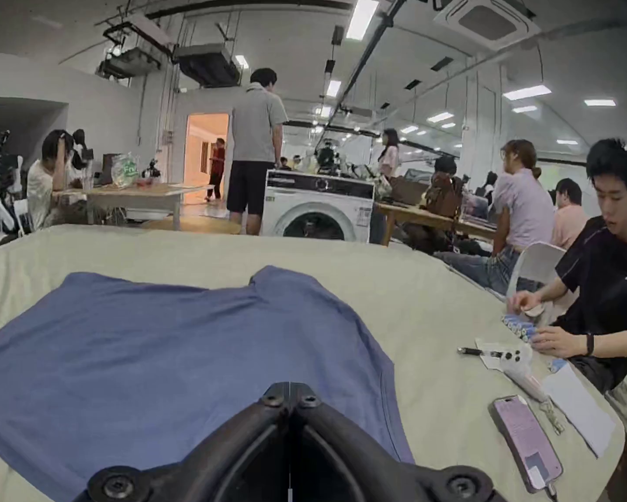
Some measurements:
I want to know how far the point at (164, 396) is from the camera.
Approx. 0.217 meters

I want to know how far the point at (467, 308) is from the camera.
Approx. 0.573 meters

I want to know how far the point at (105, 175) is from the camera.
Approx. 1.154 meters

I want to know how far the point at (113, 125) is from the camera.
Approx. 3.866 meters

I want to know how far the point at (417, 344) is from the camera.
Approx. 0.400 meters

